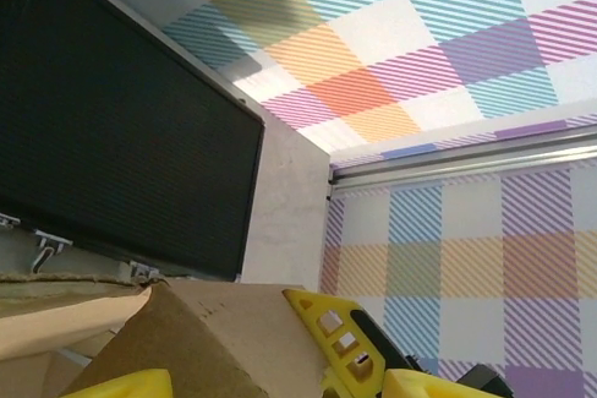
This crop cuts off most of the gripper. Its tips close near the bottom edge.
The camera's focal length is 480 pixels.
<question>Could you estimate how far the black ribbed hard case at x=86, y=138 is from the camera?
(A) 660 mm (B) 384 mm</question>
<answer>B</answer>
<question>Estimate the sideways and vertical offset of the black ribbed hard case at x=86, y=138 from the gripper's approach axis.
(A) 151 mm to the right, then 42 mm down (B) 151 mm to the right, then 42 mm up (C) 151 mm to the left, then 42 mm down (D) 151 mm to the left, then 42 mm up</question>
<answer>C</answer>
